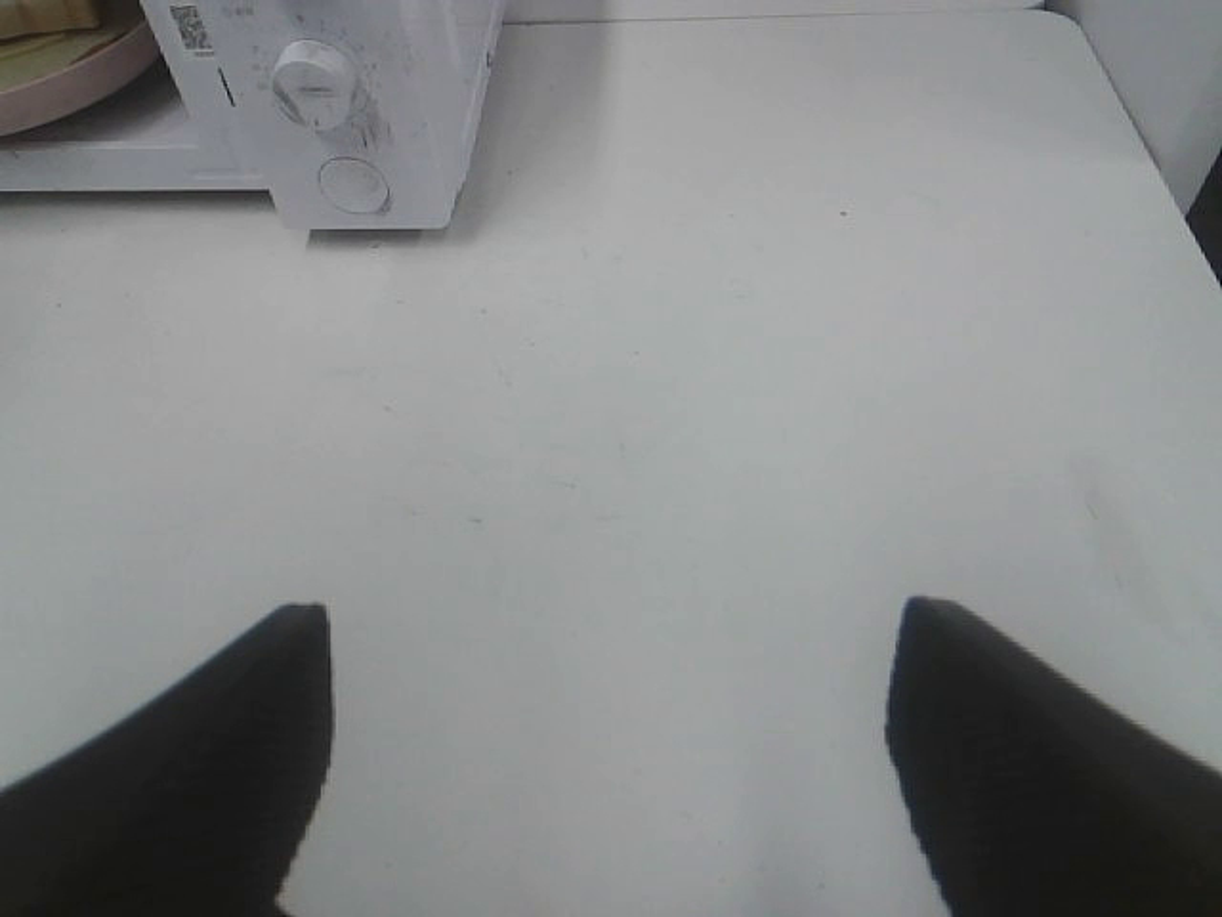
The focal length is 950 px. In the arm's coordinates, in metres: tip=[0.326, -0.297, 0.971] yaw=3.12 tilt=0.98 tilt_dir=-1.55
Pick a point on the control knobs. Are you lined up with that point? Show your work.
Control knobs: pixel (312, 81)
Going straight down, the gripper lands: below the image
Error right in the image: about -0.140 m
Error up in the image: about 0.335 m
Image right, in the arm's axes = (cos(yaw), sin(yaw)) = (cos(3.12), sin(3.12)) = (-1.000, 0.022)
Image up, in the arm's axes = (-sin(yaw), cos(yaw)) = (-0.022, -1.000)
Move = error right * image right + error up * image up = -0.140 * (-1.000, 0.022) + 0.335 * (-0.022, -1.000) = (0.133, -0.338) m
Target = tip + move = (0.326, -0.297) + (0.133, -0.338) = (0.459, -0.635) m
Distance to move = sqrt(0.133^2 + (-0.338)^2) = 0.363 m
Lined up (within 0.02 m)? 0.363 >= 0.02, so no
